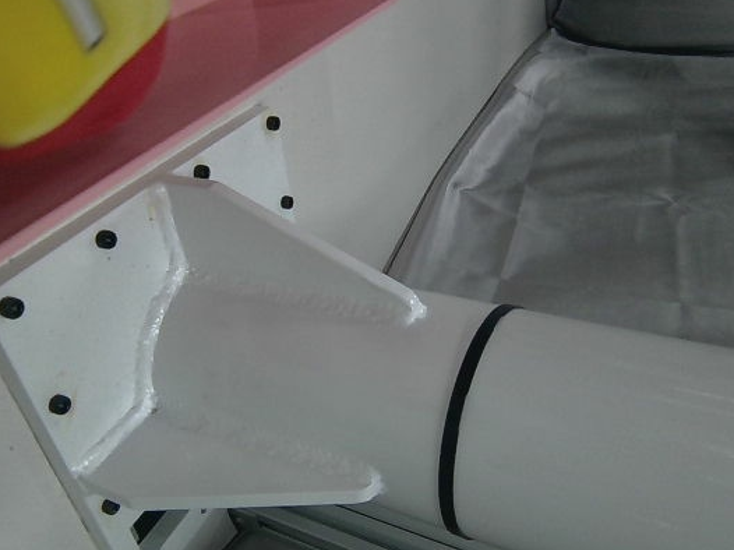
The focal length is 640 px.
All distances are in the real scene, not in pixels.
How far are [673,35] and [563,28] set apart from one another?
207 mm

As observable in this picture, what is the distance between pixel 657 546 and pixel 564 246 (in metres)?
0.546

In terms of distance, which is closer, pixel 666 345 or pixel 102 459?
pixel 666 345

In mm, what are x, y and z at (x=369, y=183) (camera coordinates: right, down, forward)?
(2, -91, 649)

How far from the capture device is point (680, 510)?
0.259 m

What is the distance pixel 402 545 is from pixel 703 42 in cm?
115.5

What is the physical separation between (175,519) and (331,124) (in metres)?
0.340

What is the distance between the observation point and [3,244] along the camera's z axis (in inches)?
7.22

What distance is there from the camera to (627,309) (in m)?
0.687

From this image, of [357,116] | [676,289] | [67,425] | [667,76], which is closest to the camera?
[67,425]

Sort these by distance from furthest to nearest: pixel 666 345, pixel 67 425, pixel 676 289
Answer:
pixel 676 289, pixel 67 425, pixel 666 345

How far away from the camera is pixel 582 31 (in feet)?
4.364

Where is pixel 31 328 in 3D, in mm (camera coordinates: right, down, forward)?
(-162, 26, 305)

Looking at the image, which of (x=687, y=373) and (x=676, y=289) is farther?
(x=676, y=289)

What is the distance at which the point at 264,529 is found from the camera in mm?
536

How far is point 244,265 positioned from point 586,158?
0.707 meters

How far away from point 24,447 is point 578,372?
0.280m

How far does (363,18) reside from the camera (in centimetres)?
35.4

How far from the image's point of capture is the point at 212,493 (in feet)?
1.086

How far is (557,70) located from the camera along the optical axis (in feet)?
3.815

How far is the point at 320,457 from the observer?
0.328 metres

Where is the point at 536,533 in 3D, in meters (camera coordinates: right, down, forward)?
(0.076, 0.116, 0.287)

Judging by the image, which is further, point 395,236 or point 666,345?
point 395,236
